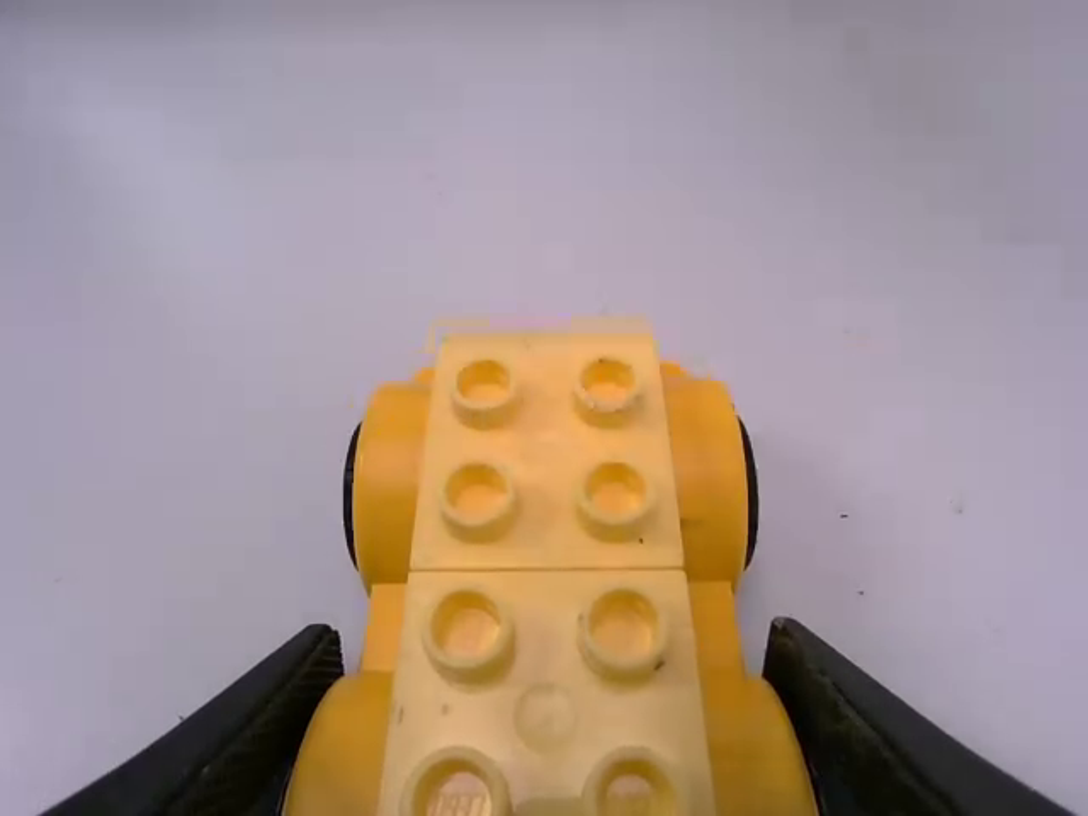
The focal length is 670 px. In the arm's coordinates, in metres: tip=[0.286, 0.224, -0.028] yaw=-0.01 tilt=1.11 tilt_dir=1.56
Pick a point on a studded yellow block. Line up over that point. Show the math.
Studded yellow block: at (546, 687)
Spot straight below the gripper: (551, 660)
Offset right in the image ≈ -0.001 m
Offset up in the image ≈ -0.010 m
Image right, in the arm's axes = (cos(yaw), sin(yaw)) = (cos(-0.01), sin(-0.01)) = (1.000, -0.010)
Image up, in the arm's axes = (-sin(yaw), cos(yaw)) = (0.010, 1.000)
Move = offset right × image right + offset up × image up = -0.001 × (1.000, -0.010) + (-0.010) × (0.010, 1.000) = (-0.001, -0.010) m
Goal = tip + move = (0.286, 0.224) + (-0.001, -0.010) = (0.285, 0.214) m
Length of the move = √((-0.001)² + (-0.010)²) = 0.010 m
Lined up to begin with (within 0.02 m)? 0.010 < 0.02, so yes
